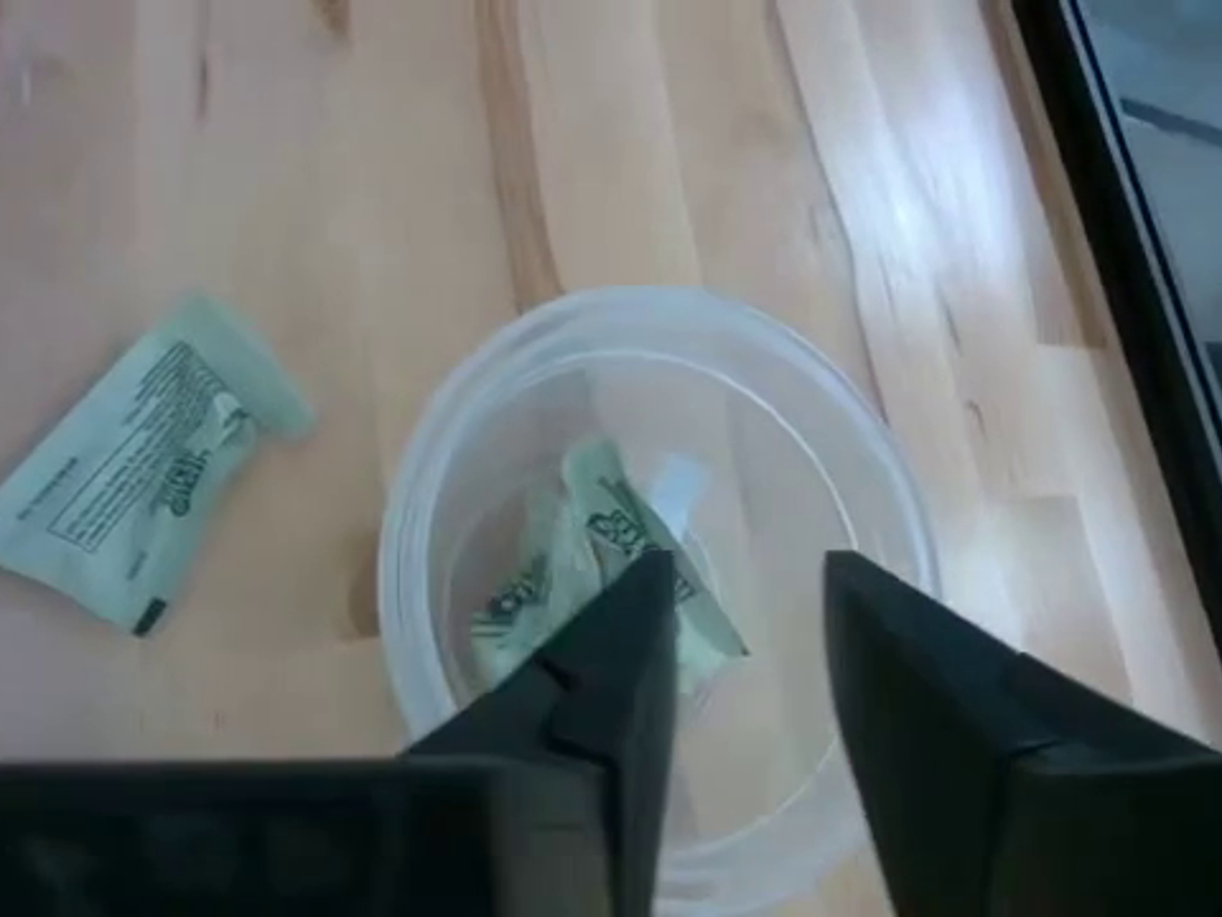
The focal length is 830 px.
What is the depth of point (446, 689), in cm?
12.0
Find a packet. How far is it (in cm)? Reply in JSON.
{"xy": [92, 520], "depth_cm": 14.2}
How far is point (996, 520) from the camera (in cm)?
25.4
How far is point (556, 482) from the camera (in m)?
0.176
